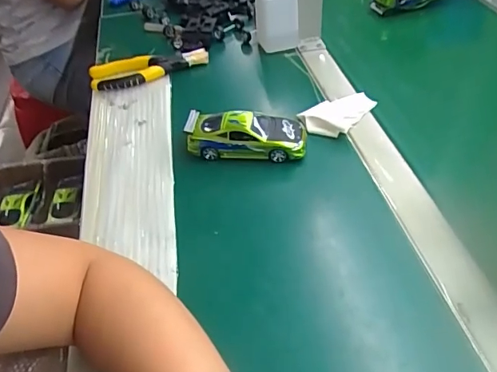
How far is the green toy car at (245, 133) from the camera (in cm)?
52.6
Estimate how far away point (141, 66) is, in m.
0.66
